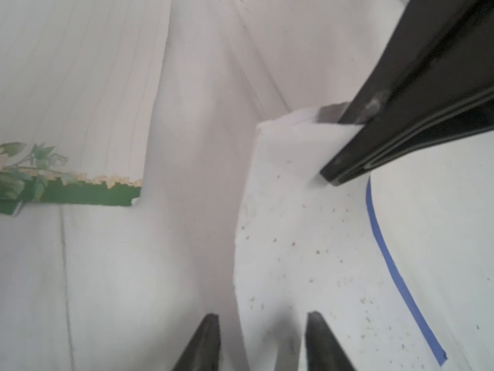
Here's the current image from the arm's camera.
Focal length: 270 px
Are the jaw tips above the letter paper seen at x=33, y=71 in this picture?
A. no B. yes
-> A
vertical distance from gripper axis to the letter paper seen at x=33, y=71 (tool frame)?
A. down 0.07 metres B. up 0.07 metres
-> B
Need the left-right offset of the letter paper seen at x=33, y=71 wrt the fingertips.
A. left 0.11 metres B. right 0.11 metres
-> A
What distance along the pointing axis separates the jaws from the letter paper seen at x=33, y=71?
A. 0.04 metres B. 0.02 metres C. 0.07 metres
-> C
